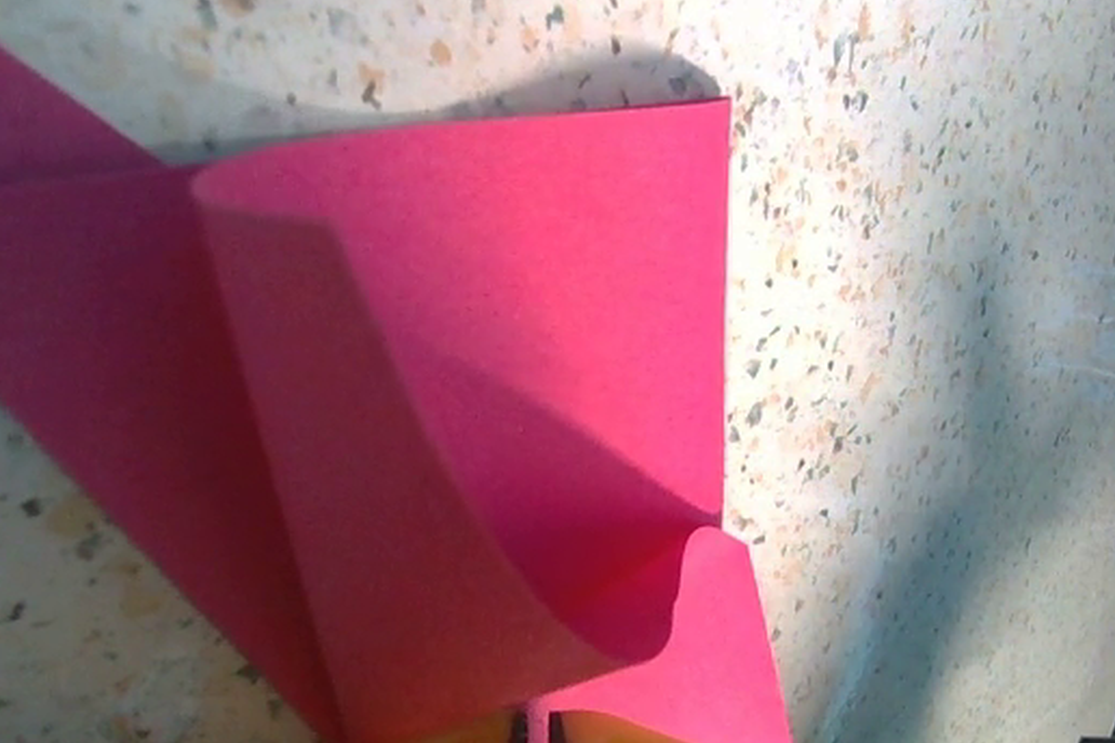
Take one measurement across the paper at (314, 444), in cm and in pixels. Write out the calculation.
Real size ≈ 4.6 cm
Edge pixels: (285, 694), (352, 134)
Size in pixels = √((352 - 285)² + (694 - 134)²) = 564 px
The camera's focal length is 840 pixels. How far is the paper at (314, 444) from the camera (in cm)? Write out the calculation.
Depth = focal length × real size / size in pixels = 840 × 4.6 / 564 = 6.9 cm
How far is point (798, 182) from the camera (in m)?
0.11
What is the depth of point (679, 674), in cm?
10.8
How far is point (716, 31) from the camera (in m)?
0.09
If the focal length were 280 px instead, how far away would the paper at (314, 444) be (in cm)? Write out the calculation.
Depth = focal length × real size / size in pixels = 280 × 4.6 / 564 = 2.3 cm
